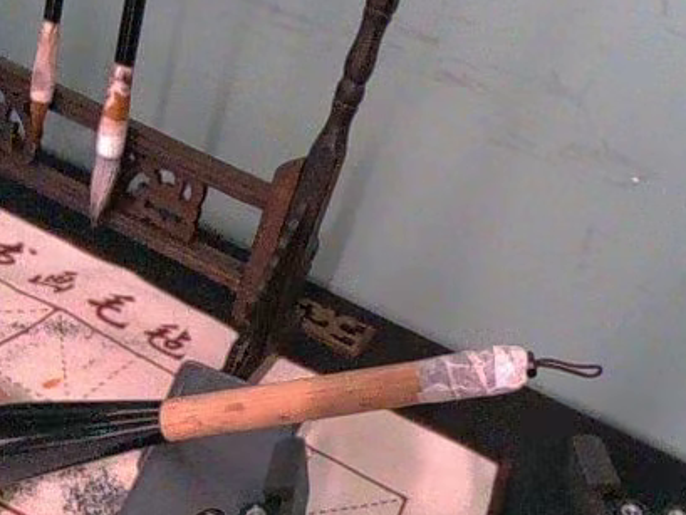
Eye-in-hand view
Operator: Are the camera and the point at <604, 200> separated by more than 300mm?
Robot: Yes.
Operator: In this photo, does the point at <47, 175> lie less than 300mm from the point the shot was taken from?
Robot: No.
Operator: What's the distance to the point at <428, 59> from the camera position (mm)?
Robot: 390mm.
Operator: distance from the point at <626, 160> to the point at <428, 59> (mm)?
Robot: 131mm.
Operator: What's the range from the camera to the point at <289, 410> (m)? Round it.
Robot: 0.20m.
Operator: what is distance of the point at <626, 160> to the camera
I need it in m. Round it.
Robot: 0.37m.
